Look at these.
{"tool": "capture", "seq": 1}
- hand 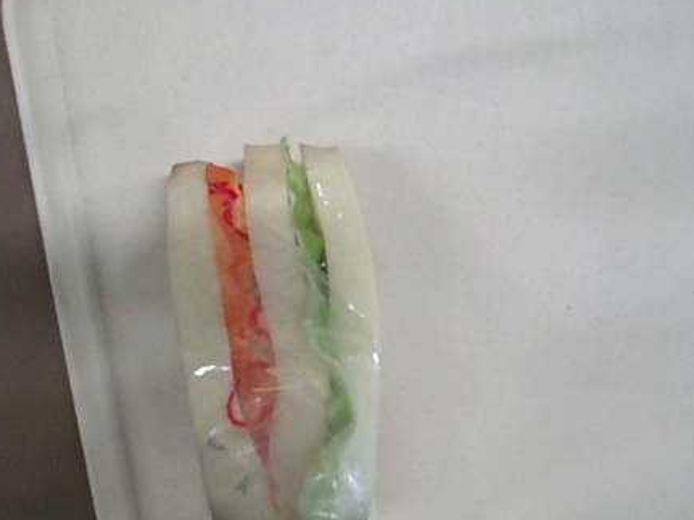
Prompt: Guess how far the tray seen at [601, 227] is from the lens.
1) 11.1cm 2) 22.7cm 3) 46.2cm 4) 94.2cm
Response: 2)

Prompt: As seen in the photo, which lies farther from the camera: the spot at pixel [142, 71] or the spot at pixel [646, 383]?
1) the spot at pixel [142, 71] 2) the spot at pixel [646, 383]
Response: 2)

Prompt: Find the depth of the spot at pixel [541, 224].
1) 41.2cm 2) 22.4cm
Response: 2)

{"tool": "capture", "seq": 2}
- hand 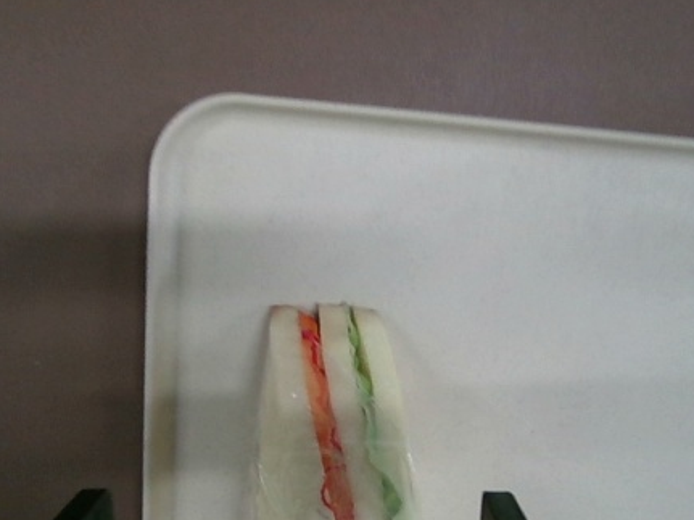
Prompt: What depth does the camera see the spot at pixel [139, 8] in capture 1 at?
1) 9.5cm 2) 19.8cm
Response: 2)

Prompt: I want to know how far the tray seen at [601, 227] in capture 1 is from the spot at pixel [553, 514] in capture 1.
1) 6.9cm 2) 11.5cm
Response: 2)

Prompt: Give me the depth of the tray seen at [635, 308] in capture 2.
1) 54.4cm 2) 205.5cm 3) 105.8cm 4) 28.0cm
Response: 4)

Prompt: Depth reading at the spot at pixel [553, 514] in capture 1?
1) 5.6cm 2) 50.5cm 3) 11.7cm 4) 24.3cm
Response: 4)

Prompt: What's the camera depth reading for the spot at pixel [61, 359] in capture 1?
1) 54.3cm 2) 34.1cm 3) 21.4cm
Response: 3)

